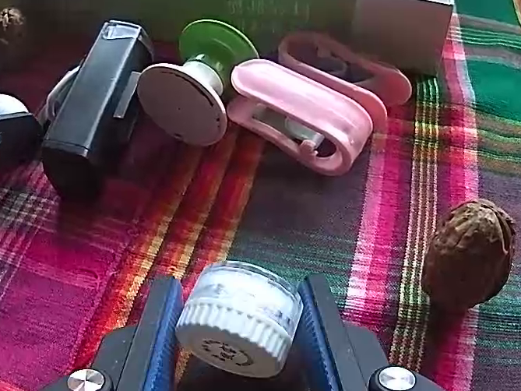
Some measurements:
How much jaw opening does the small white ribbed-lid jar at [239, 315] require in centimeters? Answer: 2.5
